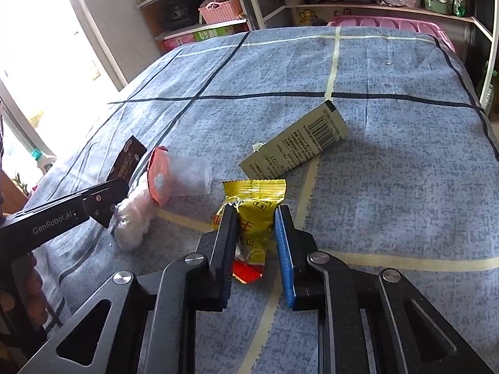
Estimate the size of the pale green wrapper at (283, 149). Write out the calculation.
Physical size ≈ 8.4 cm
Opposite edges: (244, 173), (341, 116)
Size in the image = √((341 − 244)² + (173 − 116)²) = 113 px
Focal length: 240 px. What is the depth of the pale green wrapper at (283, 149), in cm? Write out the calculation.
Distance = focal length × physical size / size in the image = 240 × 8.4 / 113 = 17.8 cm
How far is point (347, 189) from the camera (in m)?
0.148
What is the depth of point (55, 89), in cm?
203.4
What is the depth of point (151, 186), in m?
0.162
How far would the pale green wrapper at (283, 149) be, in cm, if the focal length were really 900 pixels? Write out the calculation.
Distance = focal length × physical size / size in the image = 900 × 8.4 / 113 = 66.9 cm
